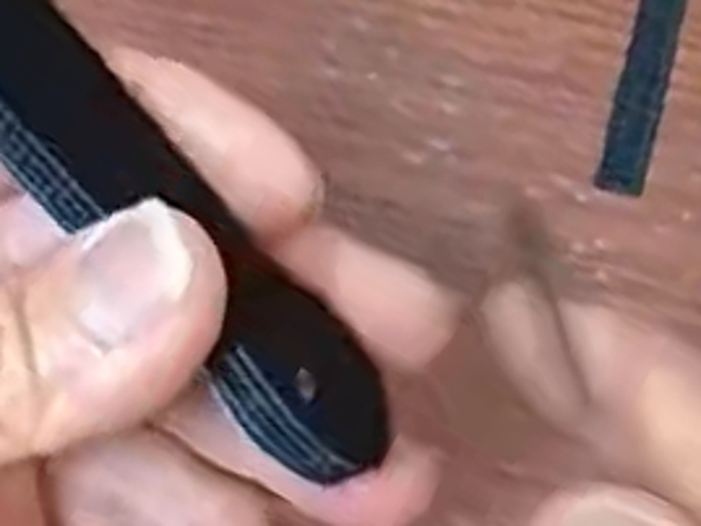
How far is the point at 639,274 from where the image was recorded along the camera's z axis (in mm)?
300

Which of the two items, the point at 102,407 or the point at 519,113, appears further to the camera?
the point at 519,113

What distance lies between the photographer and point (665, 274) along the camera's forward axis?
0.983ft

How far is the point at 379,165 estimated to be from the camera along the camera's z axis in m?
0.308

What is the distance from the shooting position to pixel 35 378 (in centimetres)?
17.4

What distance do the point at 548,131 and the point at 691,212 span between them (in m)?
0.034

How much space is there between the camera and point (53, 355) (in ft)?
0.569

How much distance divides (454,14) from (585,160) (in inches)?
1.64

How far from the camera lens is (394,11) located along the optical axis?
320mm

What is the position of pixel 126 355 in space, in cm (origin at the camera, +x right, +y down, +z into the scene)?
(-2.5, 1.0, 17.1)

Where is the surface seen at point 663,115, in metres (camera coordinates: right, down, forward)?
(0.064, -0.030, 0.308)

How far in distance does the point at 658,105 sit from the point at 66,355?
0.171 meters

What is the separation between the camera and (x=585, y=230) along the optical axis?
0.996 ft

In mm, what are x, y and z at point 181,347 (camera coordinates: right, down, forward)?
(-19, 9, 172)

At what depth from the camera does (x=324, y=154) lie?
30.8cm

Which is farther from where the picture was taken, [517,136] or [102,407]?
[517,136]

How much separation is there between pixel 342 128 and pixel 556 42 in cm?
4.8

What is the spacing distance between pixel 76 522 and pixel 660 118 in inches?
5.88

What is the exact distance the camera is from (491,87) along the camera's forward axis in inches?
12.37
